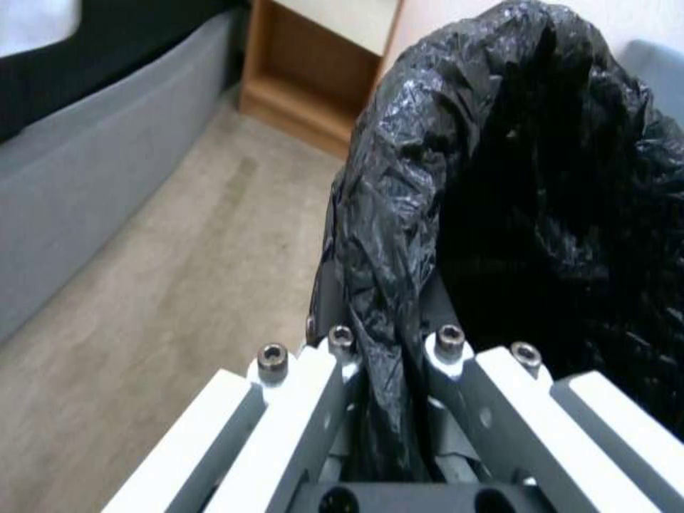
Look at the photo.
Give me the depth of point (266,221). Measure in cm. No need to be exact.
It's 81 cm away.
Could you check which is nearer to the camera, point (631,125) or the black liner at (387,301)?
Closer: the black liner at (387,301)
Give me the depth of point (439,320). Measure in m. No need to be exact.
Close to 0.10 m.
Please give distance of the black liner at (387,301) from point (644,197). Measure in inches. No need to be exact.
They're about 6 in apart.
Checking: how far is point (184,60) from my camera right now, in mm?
Somewhere near 742 mm.
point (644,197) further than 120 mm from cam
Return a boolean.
true
